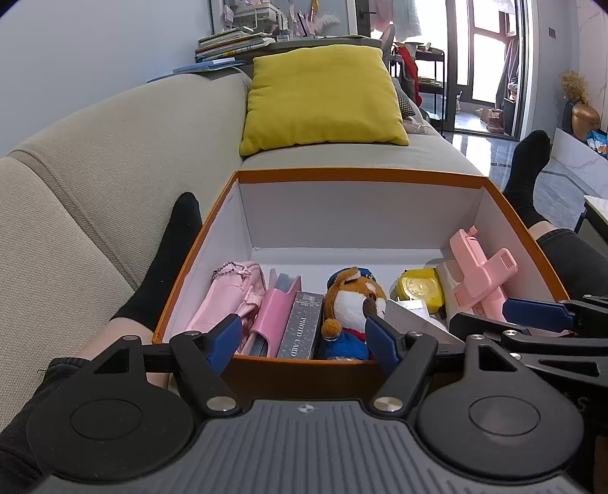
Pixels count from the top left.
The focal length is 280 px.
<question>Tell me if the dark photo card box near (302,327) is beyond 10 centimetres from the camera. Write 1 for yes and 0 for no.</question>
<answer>1</answer>
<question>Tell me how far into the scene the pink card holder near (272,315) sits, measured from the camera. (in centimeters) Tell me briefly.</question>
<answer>Roughly 20.9 centimetres from the viewpoint.</answer>
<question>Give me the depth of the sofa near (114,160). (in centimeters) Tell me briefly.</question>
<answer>That's 33.4 centimetres.</answer>
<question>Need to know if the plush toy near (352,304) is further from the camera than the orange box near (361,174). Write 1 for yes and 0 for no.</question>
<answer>0</answer>
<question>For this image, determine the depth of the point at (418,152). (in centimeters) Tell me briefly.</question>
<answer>That's 64.6 centimetres.</answer>
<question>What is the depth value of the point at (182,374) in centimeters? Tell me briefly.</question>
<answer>Estimated at 7.1 centimetres.</answer>
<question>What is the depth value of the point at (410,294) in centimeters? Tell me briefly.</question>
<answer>About 28.2 centimetres.</answer>
